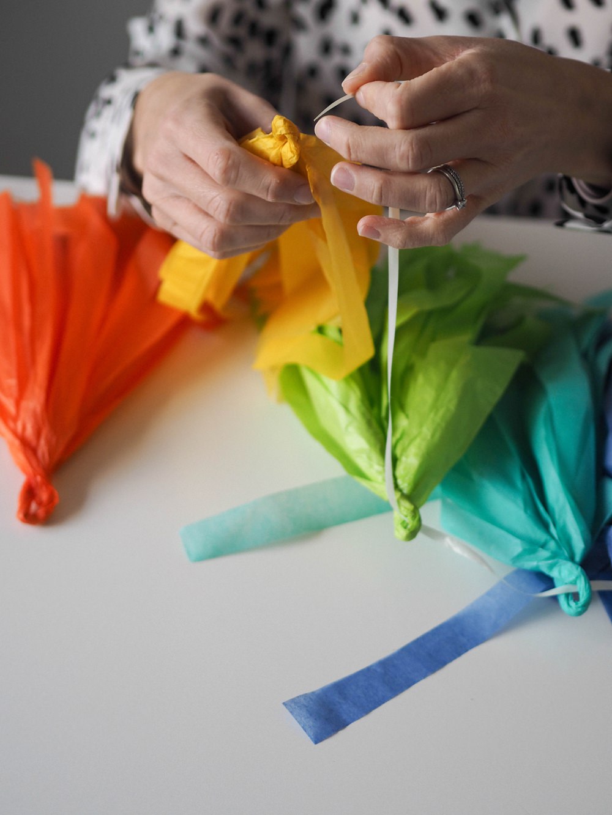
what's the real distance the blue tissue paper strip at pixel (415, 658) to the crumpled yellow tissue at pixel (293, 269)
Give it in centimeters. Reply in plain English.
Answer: The distance of the blue tissue paper strip at pixel (415, 658) from the crumpled yellow tissue at pixel (293, 269) is about 28.5 cm.
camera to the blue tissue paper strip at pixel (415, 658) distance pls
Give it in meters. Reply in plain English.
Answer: The blue tissue paper strip at pixel (415, 658) lies at roughly 0.603 m from the camera.
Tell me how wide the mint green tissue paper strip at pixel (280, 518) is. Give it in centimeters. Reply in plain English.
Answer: A gripper closing on the mint green tissue paper strip at pixel (280, 518) needs an opening of about 2.8 cm.
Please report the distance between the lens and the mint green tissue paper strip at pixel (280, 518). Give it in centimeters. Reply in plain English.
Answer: The mint green tissue paper strip at pixel (280, 518) lies at roughly 66.7 cm from the camera.
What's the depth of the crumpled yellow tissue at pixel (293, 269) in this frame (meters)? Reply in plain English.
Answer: The distance from the camera to the crumpled yellow tissue at pixel (293, 269) is 0.760 m.
